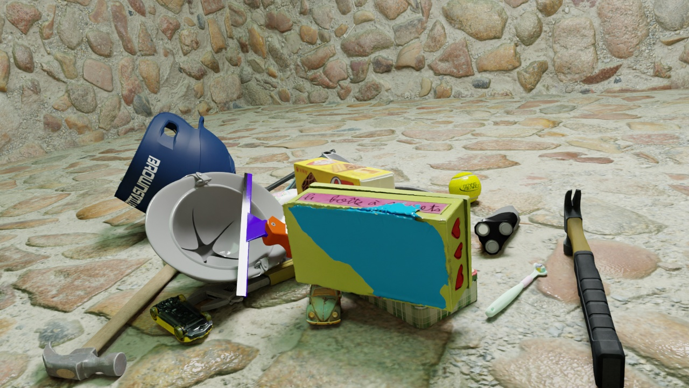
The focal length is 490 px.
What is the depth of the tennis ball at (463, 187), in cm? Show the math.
Opposite edges: (450, 179), (480, 192)
Actual size across the line of sight ≈ 6.7 cm
Size in the image = √((480 − 450)² + (192 − 179)²) = 33 px
Distance from the camera = focal length × actual size / size in the image = 490 × 6.7 / 33 = 99.5 cm
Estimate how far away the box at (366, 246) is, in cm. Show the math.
Opposite edges: (288, 239), (471, 256)
Actual size across the line of sight ≈ 22.6 cm
Size in the image = √((471 − 288)² + (256 − 239)²) = 184 px
Distance from the camera = focal length × actual size / size in the image = 490 × 22.6 / 184 = 60.2 cm
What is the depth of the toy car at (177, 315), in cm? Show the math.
Opposite edges: (161, 301), (205, 336)
Actual size across the line of sight ≈ 7.6 cm
Size in the image = √((205 − 161)² + (336 − 301)²) = 56 px
Distance from the camera = focal length × actual size / size in the image = 490 × 7.6 / 56 = 66.5 cm
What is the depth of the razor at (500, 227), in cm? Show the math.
Opposite edges: (479, 240), (519, 215)
Actual size across the line of sight ≈ 7.9 cm
Size in the image = √((519 − 479)² + (240 − 215)²) = 47 px
Distance from the camera = focal length × actual size / size in the image = 490 × 7.9 / 47 = 82.4 cm
